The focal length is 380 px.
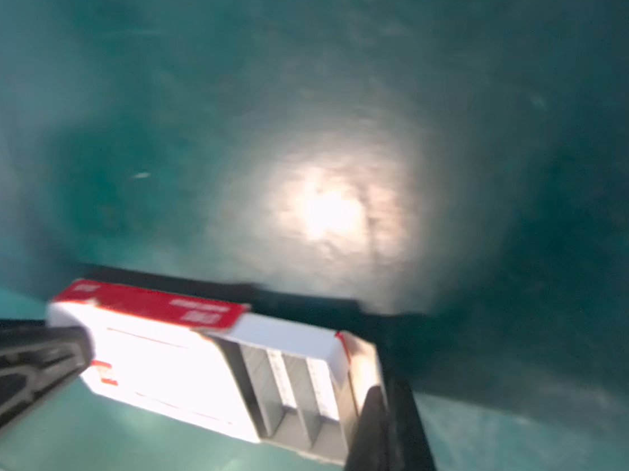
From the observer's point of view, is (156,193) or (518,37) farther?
(156,193)

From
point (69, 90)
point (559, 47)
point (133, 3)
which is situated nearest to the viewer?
point (559, 47)

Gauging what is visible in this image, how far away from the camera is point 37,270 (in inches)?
6.19

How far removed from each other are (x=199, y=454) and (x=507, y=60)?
175 mm

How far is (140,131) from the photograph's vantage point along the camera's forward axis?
0.101m

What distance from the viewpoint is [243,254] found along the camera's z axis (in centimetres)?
10.5

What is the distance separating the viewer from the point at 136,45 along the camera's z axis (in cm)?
8.9

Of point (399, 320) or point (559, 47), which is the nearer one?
point (559, 47)

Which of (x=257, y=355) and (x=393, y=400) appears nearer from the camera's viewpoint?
(x=393, y=400)

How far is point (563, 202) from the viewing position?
6.2 cm

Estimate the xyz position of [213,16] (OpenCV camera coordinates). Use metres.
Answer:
(-0.020, -0.042, 0.076)

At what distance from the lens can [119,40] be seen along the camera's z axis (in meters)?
0.090

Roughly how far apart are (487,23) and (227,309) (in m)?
0.091

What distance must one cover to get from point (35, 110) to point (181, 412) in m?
0.091

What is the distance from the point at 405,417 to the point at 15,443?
0.879ft

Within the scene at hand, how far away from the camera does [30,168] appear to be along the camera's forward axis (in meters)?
0.129

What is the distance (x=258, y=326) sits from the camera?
0.104 metres

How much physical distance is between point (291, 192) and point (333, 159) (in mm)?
14

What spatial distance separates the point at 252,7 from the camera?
0.236ft

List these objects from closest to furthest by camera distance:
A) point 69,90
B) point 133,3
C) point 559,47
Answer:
1. point 559,47
2. point 133,3
3. point 69,90

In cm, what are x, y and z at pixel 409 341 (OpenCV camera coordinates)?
(2.4, 2.4, 9.3)

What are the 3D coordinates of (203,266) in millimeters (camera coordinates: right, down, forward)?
(-30, 7, 115)
